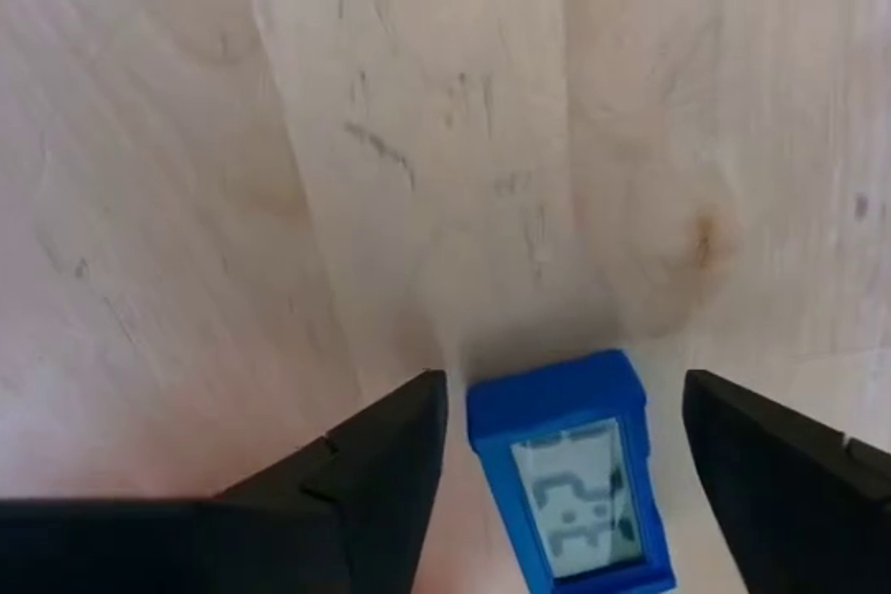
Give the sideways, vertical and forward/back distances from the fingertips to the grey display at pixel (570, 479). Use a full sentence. In gripper coordinates, the offset from the fingertips to the grey display at pixel (570, 479) is 2 millimetres to the right, 19 millimetres down and 4 millimetres back.
